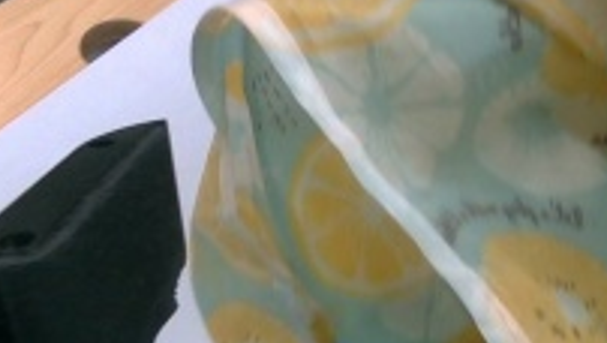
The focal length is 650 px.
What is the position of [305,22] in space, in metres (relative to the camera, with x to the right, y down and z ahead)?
(0.001, -0.031, 0.143)

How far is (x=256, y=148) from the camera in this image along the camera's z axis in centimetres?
15.7

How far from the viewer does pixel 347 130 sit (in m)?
0.139

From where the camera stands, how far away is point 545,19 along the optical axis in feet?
0.498

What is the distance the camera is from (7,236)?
77mm

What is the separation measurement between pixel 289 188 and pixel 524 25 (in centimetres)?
6.8

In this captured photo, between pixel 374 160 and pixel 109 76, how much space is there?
0.981 feet

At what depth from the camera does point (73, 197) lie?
0.276 feet

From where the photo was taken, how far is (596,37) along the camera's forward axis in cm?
15.1

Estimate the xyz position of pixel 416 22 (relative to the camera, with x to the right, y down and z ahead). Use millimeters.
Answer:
(26, -34, 150)

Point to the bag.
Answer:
(446,302)

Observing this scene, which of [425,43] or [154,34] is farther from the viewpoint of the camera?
[154,34]

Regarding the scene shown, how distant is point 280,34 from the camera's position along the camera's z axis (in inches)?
5.53

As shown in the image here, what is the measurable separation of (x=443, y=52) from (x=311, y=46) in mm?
32

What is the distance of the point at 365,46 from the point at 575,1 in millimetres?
52

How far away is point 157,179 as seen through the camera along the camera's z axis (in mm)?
97

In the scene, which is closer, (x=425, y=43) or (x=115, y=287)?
(x=115, y=287)

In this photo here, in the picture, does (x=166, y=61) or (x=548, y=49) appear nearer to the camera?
(x=548, y=49)
